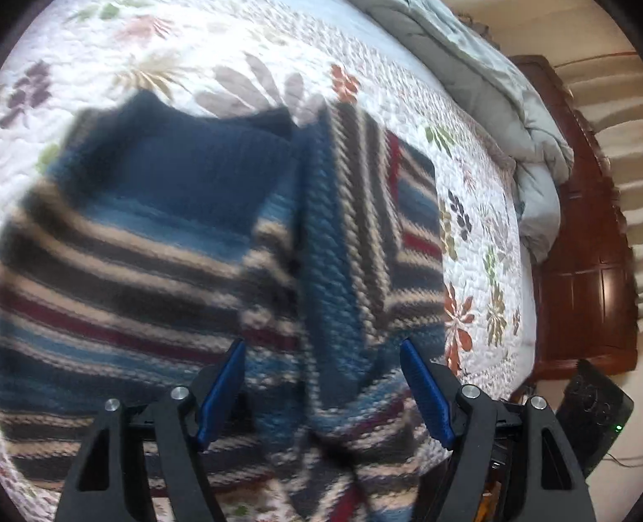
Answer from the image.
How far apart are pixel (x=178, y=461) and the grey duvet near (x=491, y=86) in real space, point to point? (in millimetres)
I'd say 879 millimetres.
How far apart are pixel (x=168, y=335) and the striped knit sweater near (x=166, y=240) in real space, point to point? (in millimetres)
I'd say 50 millimetres.
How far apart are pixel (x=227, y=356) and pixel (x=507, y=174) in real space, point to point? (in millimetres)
I'd say 891 millimetres.
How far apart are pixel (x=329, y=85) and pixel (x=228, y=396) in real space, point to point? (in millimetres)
I'd say 341 millimetres.
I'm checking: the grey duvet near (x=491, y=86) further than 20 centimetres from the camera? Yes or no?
yes
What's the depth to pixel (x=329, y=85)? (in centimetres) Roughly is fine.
Somewhere near 27 centimetres.
